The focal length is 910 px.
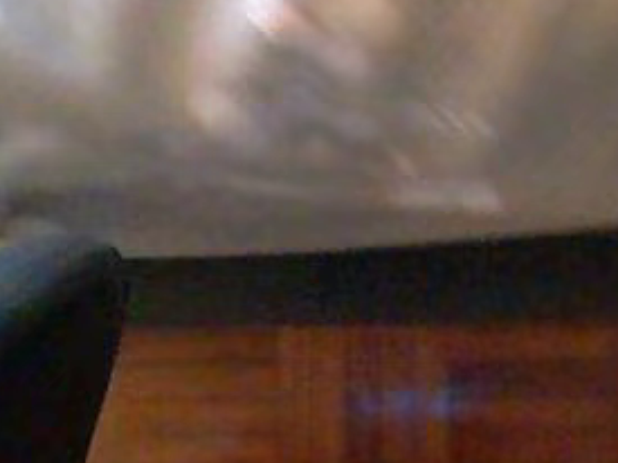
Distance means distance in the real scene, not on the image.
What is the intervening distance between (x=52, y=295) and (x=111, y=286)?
17mm

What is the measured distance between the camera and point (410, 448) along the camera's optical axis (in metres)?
0.677

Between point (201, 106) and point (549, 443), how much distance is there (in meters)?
0.548

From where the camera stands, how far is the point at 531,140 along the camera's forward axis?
0.181 meters

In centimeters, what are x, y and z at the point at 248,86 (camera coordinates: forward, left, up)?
(17.0, 1.1, 2.7)

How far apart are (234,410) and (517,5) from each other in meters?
0.593

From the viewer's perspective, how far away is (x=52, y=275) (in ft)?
0.284

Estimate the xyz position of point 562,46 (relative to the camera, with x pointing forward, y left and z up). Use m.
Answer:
(0.149, -0.043, 0.032)

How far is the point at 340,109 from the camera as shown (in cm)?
17.3

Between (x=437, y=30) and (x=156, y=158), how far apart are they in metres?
0.075

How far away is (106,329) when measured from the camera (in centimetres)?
10.2

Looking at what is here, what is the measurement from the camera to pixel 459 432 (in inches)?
26.39

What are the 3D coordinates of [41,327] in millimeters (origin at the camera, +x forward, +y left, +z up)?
(81, 22, -8)

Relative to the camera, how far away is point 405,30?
152 mm

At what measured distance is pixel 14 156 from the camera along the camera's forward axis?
207mm

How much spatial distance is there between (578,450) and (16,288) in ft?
2.069

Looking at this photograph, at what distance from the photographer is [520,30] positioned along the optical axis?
14.8cm
